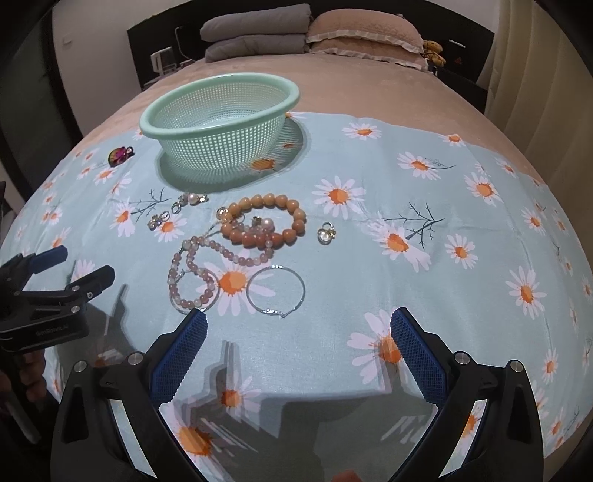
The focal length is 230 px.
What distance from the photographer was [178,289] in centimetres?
16.8

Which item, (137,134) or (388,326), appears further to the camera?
(137,134)

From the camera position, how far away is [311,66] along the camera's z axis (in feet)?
2.017

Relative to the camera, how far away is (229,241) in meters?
0.197

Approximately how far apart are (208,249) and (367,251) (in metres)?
0.138

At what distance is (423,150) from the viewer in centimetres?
27.0

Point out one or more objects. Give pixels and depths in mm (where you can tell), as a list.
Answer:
- small gold charm (325, 233): 200 mm
- dark iridescent clip (119, 155): 291 mm
- green mesh basket (178, 122)
- daisy cloth (463, 178): 237 mm
- orange bead bracelet (272, 221)
- pink bead strand (200, 274)

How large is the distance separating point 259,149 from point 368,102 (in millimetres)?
299

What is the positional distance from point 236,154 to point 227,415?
242mm

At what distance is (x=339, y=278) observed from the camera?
174 millimetres

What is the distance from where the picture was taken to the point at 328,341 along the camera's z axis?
5.67 inches

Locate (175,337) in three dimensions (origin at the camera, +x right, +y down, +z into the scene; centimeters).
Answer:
(-5.0, 3.8, 8.0)

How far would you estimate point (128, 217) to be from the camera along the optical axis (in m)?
0.214

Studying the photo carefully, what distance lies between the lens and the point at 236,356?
5.41 inches

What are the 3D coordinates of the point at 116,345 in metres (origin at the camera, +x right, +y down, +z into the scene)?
(-0.152, 0.084, 0.133)

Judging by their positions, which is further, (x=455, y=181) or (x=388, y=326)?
(x=455, y=181)

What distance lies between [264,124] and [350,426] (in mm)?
272

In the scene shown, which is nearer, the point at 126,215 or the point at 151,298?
the point at 151,298
